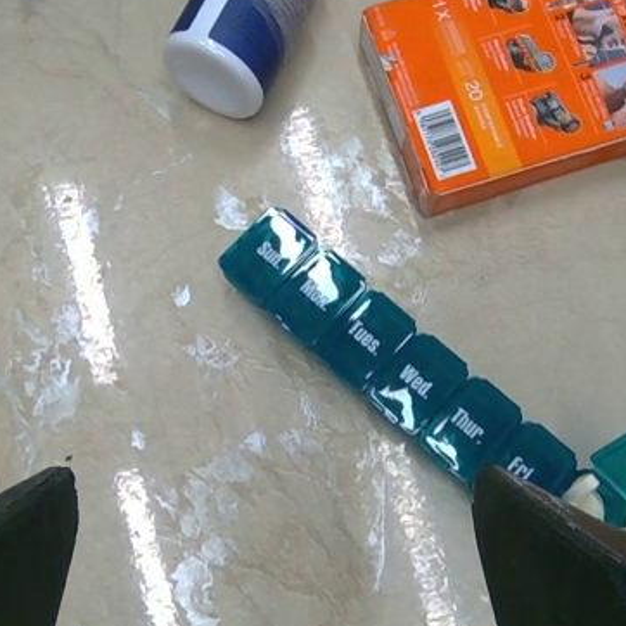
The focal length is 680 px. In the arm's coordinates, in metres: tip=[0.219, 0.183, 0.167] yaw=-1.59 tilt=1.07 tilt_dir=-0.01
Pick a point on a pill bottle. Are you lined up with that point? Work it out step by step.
Pill bottle: at (234, 35)
Spot straight below the gripper: (286, 506)
Gap right in the image ≈ -0.021 m
Gap up in the image ≈ 0.197 m
Image right, in the arm's axes = (cos(yaw), sin(yaw)) = (cos(-1.59), sin(-1.59)) = (-0.019, -1.000)
Image up, in the arm's axes = (-sin(yaw), cos(yaw)) = (1.000, -0.019)
Move = gap right * image right + gap up * image up = -0.021 * (-0.019, -1.000) + 0.197 * (1.000, -0.019) = (0.197, 0.017) m
Goal = tip + move = (0.219, 0.183) + (0.197, 0.017) = (0.416, 0.200) m
Distance to move = sqrt(0.197^2 + 0.017^2) = 0.198 m
Lined up (within 0.02 m)? 0.198 >= 0.02, so no
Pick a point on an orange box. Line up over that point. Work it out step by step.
Orange box: at (517, 82)
Spot straight below the gripper: (286, 506)
Gap right in the image ≈ 0.106 m
Gap up in the image ≈ 0.187 m
Image right, in the arm's axes = (cos(yaw), sin(yaw)) = (cos(-1.59), sin(-1.59)) = (-0.019, -1.000)
Image up, in the arm's axes = (-sin(yaw), cos(yaw)) = (1.000, -0.019)
Move = gap right * image right + gap up * image up = 0.106 * (-0.019, -1.000) + 0.187 * (1.000, -0.019) = (0.185, -0.110) m
Goal = tip + move = (0.219, 0.183) + (0.185, -0.110) = (0.404, 0.073) m
Distance to move = sqrt(0.185^2 + (-0.110)^2) = 0.215 m
Lined up to begin with (within 0.02 m)? 0.215 >= 0.02, so no
